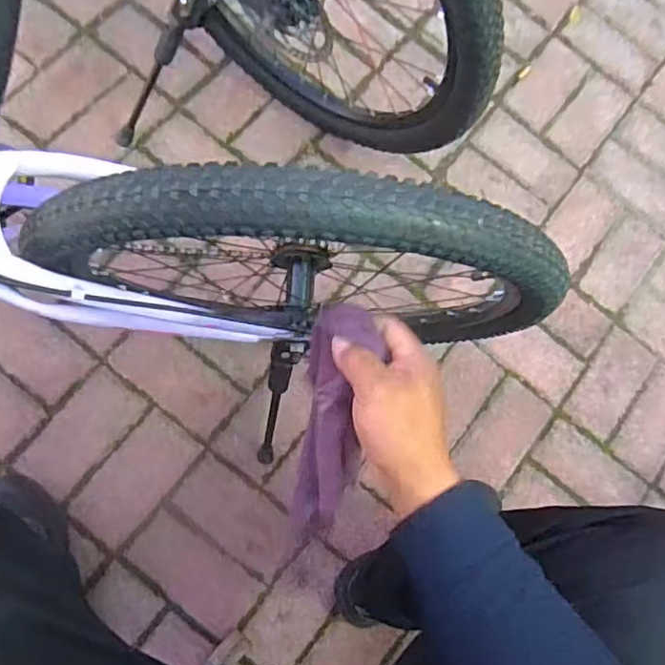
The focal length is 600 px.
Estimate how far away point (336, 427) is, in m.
0.488
